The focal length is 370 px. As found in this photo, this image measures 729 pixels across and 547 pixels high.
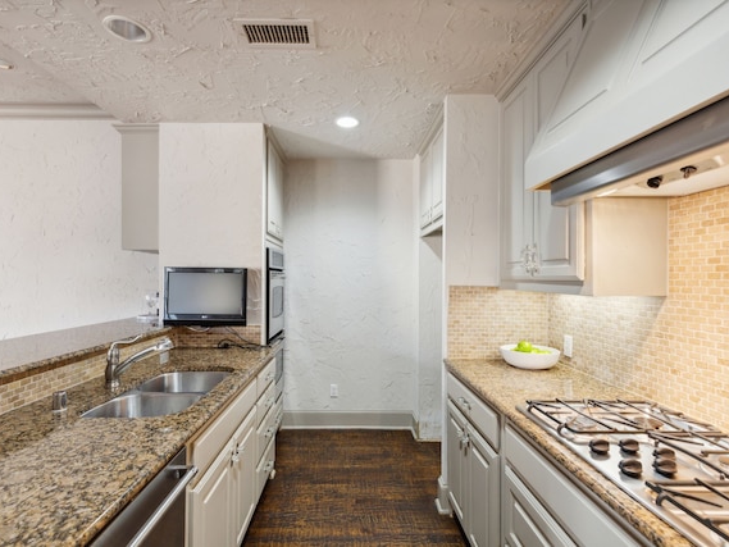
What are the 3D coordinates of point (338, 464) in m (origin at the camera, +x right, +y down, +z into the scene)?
(-0.20, 1.44, 2.81)

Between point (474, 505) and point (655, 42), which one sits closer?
point (655, 42)

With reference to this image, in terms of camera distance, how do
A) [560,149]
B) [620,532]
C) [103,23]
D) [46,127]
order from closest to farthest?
[620,532] < [560,149] < [103,23] < [46,127]

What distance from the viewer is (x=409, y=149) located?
318cm

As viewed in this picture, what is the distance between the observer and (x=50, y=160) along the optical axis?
114 inches

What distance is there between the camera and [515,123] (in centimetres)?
204

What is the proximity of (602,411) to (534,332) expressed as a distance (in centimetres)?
93

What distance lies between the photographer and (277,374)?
2.95 meters

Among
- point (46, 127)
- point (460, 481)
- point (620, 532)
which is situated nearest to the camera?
point (620, 532)

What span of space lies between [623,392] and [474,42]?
170cm

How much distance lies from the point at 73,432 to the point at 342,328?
241 centimetres

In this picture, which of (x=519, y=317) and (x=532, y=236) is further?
(x=519, y=317)

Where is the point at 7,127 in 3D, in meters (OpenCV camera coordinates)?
(-2.84, -1.16, 2.86)

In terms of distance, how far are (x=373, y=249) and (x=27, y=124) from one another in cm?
299

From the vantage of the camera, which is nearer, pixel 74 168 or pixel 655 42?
pixel 655 42

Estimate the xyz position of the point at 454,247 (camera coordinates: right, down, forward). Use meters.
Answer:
(0.53, -0.15, 2.24)

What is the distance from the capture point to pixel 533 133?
184cm

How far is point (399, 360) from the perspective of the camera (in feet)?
11.4

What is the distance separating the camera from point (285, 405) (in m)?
3.45

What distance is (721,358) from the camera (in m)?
1.31

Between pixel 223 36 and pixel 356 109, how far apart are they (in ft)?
3.09

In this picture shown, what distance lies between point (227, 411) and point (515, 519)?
121 centimetres

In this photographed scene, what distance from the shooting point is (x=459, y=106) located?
2243mm
